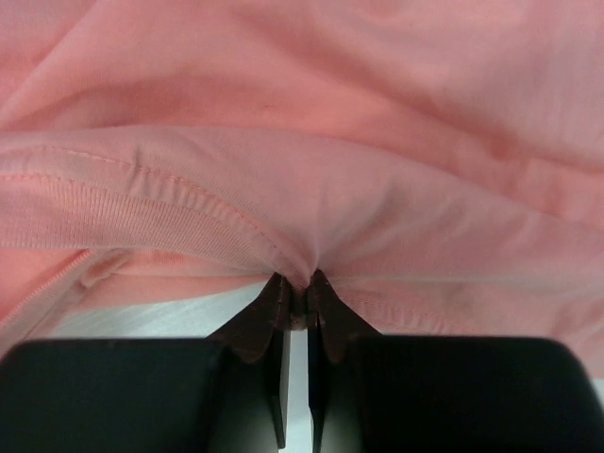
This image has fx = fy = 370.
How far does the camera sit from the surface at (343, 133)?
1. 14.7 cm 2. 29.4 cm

1.

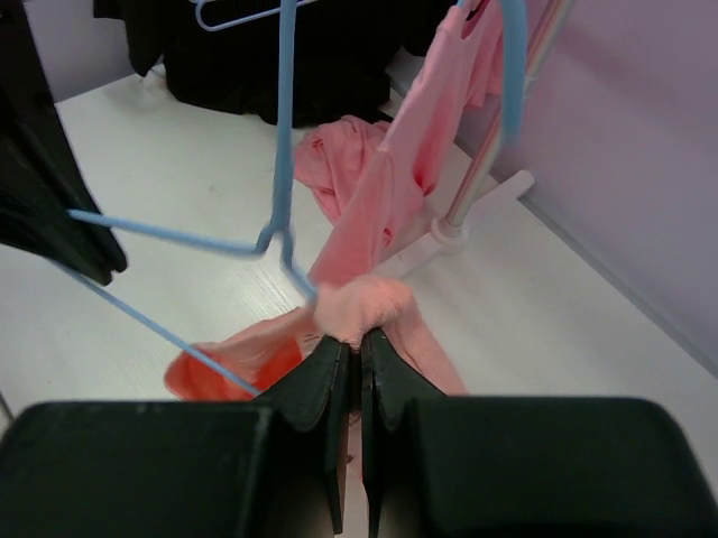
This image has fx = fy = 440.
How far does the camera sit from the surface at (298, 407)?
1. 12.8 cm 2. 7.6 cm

2.

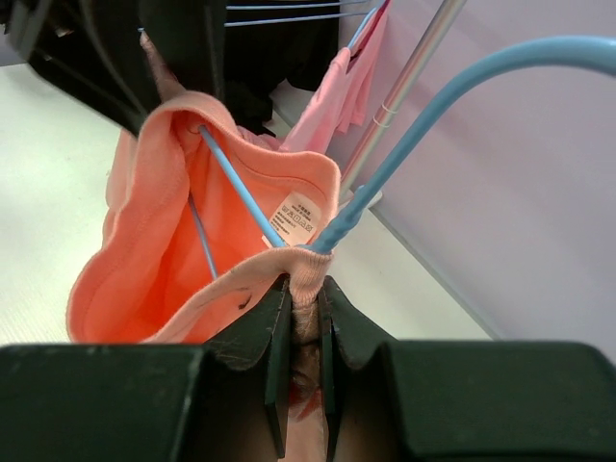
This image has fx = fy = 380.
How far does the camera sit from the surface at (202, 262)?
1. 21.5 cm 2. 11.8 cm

1.

